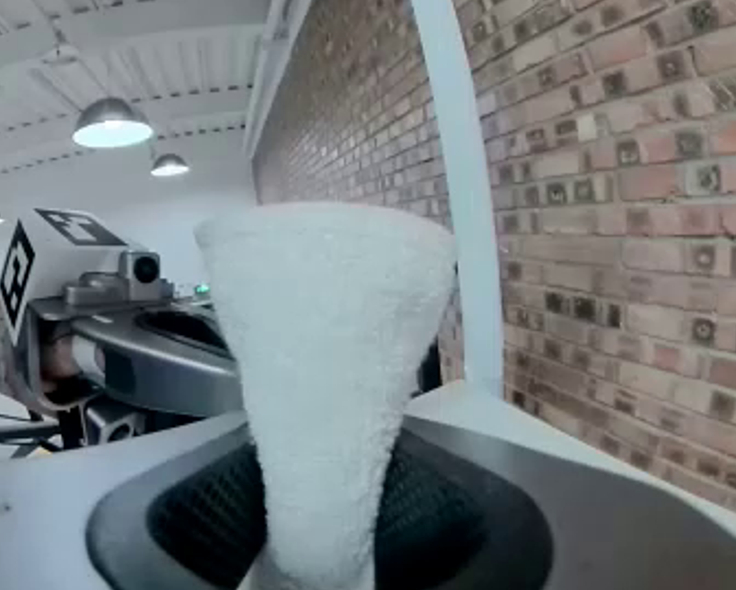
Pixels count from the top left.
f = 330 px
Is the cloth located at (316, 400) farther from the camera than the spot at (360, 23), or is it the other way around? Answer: The spot at (360, 23) is further.
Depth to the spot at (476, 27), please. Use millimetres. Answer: That's 642 millimetres.
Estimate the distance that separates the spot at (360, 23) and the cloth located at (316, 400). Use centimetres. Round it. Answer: About 148 centimetres.
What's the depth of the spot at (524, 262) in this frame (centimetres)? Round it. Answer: Roughly 75 centimetres.
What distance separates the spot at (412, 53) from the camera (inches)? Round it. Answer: The spot at (412, 53) sits about 35 inches away.
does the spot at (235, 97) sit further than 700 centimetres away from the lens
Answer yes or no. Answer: No.
